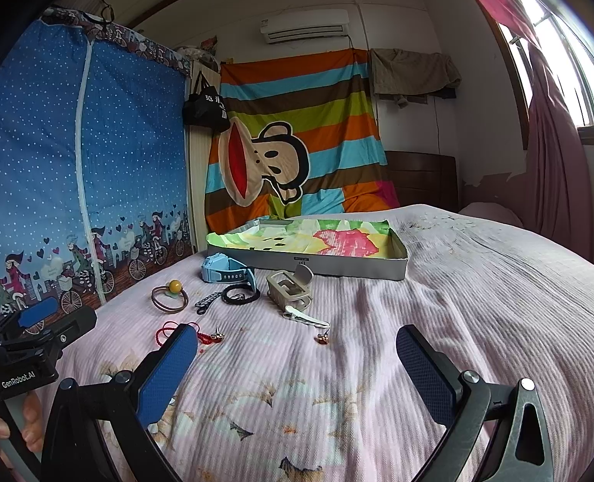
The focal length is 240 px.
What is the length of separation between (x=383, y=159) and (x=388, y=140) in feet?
0.712

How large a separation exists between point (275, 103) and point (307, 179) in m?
0.714

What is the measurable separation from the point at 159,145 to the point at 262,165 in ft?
2.502

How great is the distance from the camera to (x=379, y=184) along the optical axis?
157.9 centimetres

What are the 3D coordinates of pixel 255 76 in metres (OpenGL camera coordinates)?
(-0.339, 1.392, -1.624)

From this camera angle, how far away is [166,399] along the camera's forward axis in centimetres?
6.5

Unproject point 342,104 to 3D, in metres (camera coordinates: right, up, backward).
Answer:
(0.358, 1.089, -1.636)

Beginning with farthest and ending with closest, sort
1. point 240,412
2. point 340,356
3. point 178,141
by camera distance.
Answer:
point 178,141 > point 340,356 > point 240,412

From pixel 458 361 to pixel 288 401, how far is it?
158mm

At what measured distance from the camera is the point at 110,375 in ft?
0.461

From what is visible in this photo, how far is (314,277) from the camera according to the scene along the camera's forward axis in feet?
1.203

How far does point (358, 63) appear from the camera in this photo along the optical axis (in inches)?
62.18

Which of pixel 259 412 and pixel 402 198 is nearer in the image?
pixel 259 412

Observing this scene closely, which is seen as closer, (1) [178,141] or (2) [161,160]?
(2) [161,160]

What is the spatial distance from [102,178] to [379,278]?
40.14 inches

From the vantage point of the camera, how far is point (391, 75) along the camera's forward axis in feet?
4.871

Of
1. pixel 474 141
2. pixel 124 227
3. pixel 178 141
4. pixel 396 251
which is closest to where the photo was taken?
pixel 396 251

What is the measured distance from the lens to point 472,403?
0.045m

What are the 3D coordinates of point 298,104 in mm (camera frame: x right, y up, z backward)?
(14, 1091, -1675)

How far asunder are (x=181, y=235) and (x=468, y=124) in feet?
7.216

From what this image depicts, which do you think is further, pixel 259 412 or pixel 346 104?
pixel 346 104

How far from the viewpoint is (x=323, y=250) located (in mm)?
485

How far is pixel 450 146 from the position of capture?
1.572 metres
